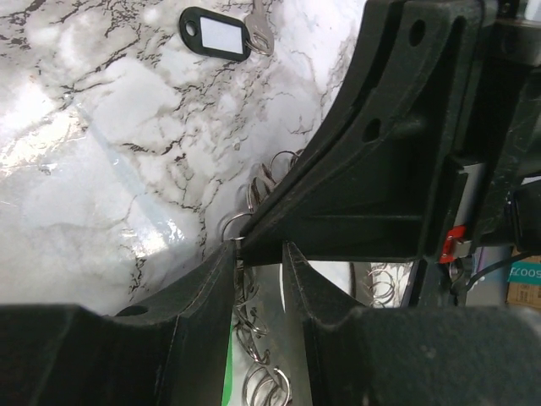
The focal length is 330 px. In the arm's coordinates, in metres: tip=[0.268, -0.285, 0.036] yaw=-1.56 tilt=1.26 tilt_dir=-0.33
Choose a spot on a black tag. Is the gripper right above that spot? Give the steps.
Black tag: pixel (213, 34)
Where the gripper would land: (258, 248)
Error right in the picture ≈ -0.020 m
Error up in the picture ≈ 0.112 m
Picture right, in the arm's axes = (cos(yaw), sin(yaw)) = (cos(-1.56), sin(-1.56)) = (0.011, -1.000)
Picture up, in the arm's axes = (-sin(yaw), cos(yaw)) = (1.000, 0.011)
Move = error right × picture right + error up × picture up = -0.020 × (0.011, -1.000) + 0.112 × (1.000, 0.011) = (0.112, 0.021) m
Goal = tip + move = (0.268, -0.285) + (0.112, 0.021) = (0.380, -0.264) m
Length of the move = √(0.112² + 0.021²) = 0.114 m
Lined up (within 0.02 m)? 0.114 ≥ 0.02, so no
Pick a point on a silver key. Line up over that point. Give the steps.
Silver key: pixel (262, 38)
Where the gripper would land: (258, 248)
Error right in the picture ≈ 0.017 m
Error up in the picture ≈ 0.134 m
Picture right, in the arm's axes = (cos(yaw), sin(yaw)) = (cos(-1.56), sin(-1.56)) = (0.011, -1.000)
Picture up, in the arm's axes = (-sin(yaw), cos(yaw)) = (1.000, 0.011)
Move = error right × picture right + error up × picture up = 0.017 × (0.011, -1.000) + 0.134 × (1.000, 0.011) = (0.134, -0.016) m
Goal = tip + move = (0.268, -0.285) + (0.134, -0.016) = (0.402, -0.301) m
Length of the move = √(0.134² + (-0.016)²) = 0.135 m
Lined up before the move (within 0.02 m)? 0.135 ≥ 0.02, so no
